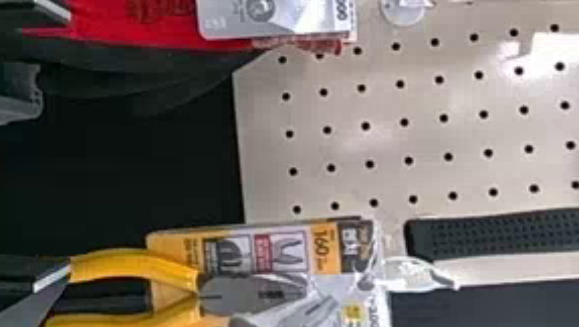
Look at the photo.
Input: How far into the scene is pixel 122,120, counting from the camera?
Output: Its depth is about 373mm.
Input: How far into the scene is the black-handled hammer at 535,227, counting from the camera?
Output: Its depth is about 264mm.
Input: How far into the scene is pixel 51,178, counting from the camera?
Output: Its depth is about 381mm.
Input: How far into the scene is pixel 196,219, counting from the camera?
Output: Its depth is about 377mm.
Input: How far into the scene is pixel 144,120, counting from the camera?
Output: Its depth is about 371mm.
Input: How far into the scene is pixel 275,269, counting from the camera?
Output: Its depth is about 254mm.
